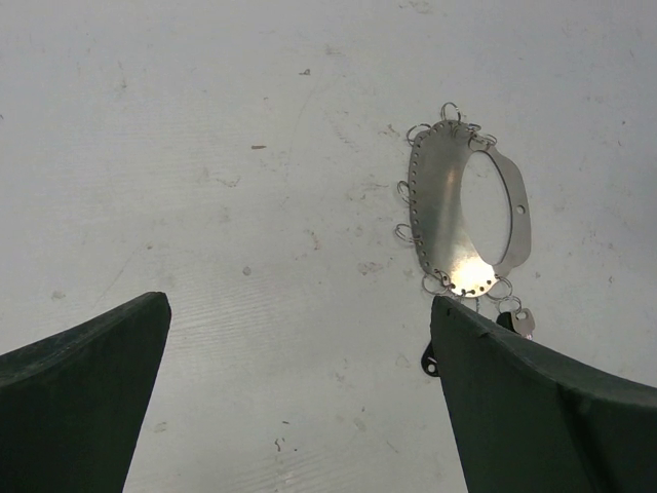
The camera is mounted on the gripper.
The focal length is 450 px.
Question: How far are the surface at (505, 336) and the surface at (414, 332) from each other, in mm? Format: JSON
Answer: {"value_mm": 263}

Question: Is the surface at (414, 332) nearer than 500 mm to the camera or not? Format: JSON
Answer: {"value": true}

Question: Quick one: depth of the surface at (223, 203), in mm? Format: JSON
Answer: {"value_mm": 360}

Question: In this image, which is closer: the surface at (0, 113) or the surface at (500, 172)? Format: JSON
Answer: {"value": "surface at (0, 113)"}

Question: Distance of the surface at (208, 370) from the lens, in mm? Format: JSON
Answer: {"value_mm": 320}

